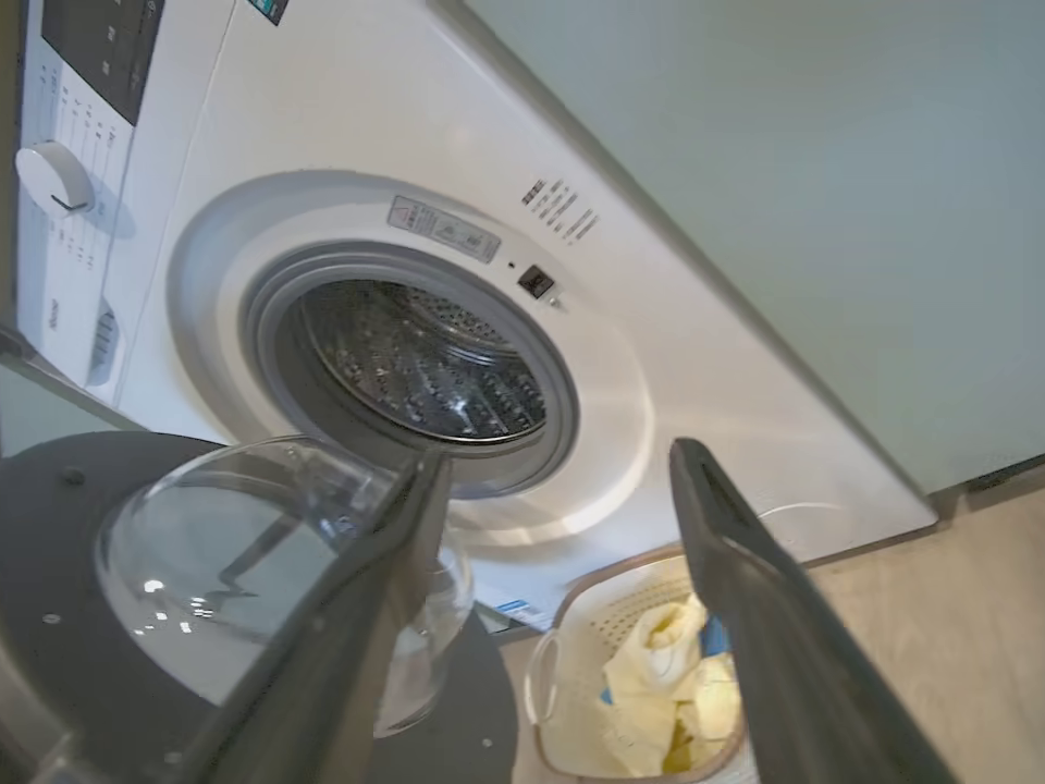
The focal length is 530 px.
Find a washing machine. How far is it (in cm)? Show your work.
Location: (340, 257)
Edge pixels: (24, 73), (907, 530)
Size in pixels = √((907 − 24)² + (530 − 73)²) = 994 px
Real size ≈ 80.1 cm
Distance = focal length × real size / size in pixels = 530 × 80.1 / 994 = 42.7 cm
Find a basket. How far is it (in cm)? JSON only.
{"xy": [639, 584], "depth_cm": 63.5}
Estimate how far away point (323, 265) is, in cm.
41.1
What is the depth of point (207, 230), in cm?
39.8
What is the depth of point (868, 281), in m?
0.338
